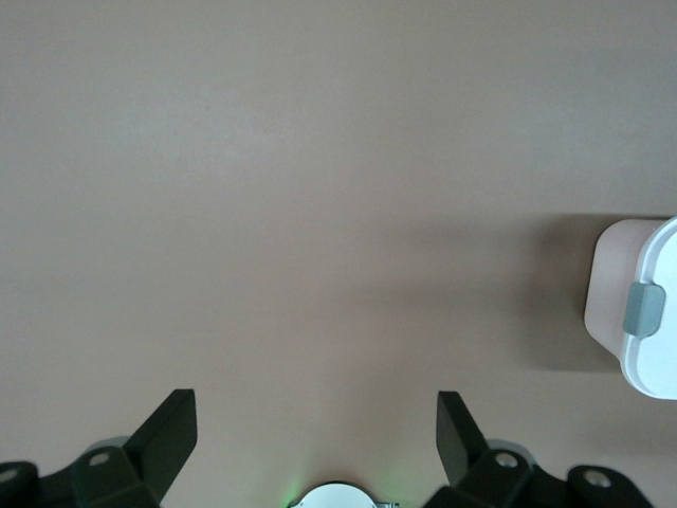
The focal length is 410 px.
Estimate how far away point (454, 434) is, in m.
0.125
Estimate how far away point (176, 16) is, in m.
0.563
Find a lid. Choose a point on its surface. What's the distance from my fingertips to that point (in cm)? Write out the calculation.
Where the fingertips would meet: at (316, 413), depth ≈ 16.4 cm
Lid: at (650, 325), depth ≈ 48.3 cm
Forward = object depth - fingertip depth = 48.3 - 16.4 = 31.9 cm
Right of the fingertips ≈ 37.7 cm
Down from the fingertips ≈ 1.7 cm
Straight-line distance = √(forward² + right² + down²) = √(31.9² + 37.7² + 1.7²) = 49.4 cm
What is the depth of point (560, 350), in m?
0.662
